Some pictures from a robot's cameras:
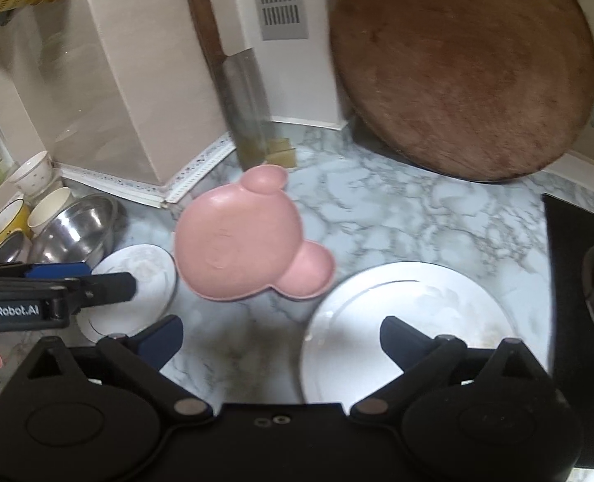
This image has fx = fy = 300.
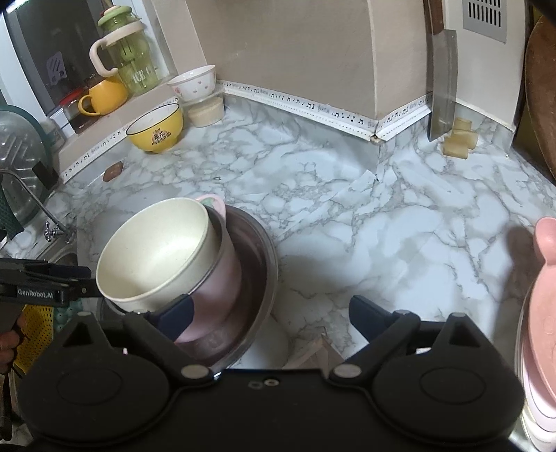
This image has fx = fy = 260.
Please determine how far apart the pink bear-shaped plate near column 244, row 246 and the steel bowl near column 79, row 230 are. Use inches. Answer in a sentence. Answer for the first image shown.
Taking depth into account, the pink bear-shaped plate near column 244, row 246 and the steel bowl near column 79, row 230 are 12.2 in apart.
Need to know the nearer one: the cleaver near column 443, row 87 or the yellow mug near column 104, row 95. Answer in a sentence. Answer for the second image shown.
Comparing the cleaver near column 443, row 87 with the yellow mug near column 104, row 95, the nearer to the camera is the cleaver.
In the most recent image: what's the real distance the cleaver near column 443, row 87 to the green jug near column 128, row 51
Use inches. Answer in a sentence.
As the crow flies, the cleaver near column 443, row 87 to the green jug near column 128, row 51 is 25.1 in.
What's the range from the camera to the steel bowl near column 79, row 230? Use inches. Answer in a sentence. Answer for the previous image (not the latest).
The camera's distance to the steel bowl near column 79, row 230 comes out to 17.0 in.
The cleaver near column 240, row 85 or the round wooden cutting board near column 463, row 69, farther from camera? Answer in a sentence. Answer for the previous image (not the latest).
Between the cleaver near column 240, row 85 and the round wooden cutting board near column 463, row 69, the one lying at greater depth is the cleaver.
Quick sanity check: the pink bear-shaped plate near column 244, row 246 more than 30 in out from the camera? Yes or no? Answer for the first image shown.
No
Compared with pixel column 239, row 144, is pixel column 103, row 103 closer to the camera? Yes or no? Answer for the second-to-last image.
Yes
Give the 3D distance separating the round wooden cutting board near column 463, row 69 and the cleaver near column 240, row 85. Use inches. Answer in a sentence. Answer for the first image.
The estimated distance from the cleaver near column 240, row 85 to the round wooden cutting board near column 463, row 69 is 12.4 in.
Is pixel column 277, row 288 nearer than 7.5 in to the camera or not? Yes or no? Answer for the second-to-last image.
No
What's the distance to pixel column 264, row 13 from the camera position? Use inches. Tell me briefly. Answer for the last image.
Pixel column 264, row 13 sits 11.0 in from the camera.
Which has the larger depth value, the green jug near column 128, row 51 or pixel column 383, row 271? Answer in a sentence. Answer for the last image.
Comparing the green jug near column 128, row 51 with pixel column 383, row 271, the object at greater depth is the green jug near column 128, row 51.
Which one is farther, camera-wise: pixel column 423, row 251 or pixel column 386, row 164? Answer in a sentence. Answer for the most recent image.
From the camera's viewpoint, the farther of pixel column 423, row 251 and pixel column 386, row 164 is pixel column 386, row 164.
